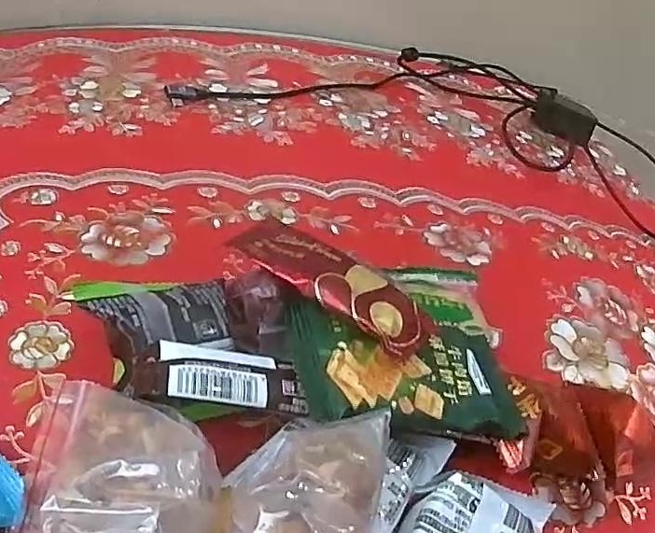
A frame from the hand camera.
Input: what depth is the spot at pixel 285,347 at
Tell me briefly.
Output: Estimated at 199 millimeters.
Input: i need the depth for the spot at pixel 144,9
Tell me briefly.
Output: It's 560 millimeters away.
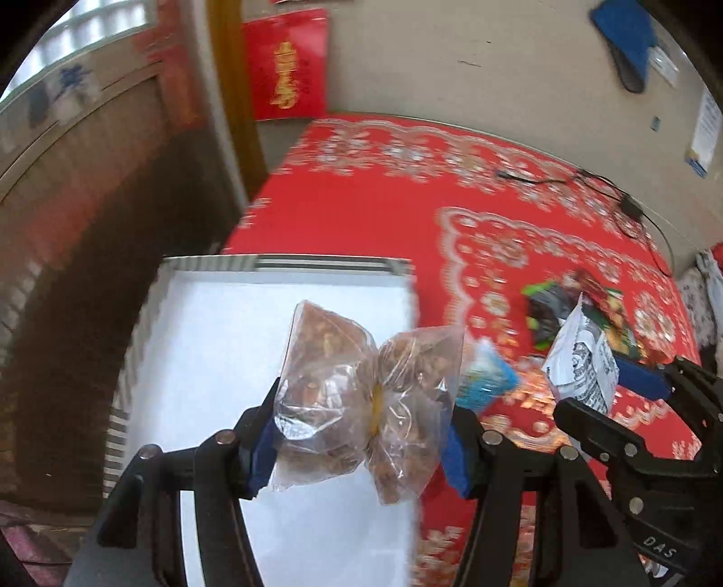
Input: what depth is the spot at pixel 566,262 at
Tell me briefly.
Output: Estimated at 279 millimeters.
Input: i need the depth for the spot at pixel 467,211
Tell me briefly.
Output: It's 308 millimeters away.
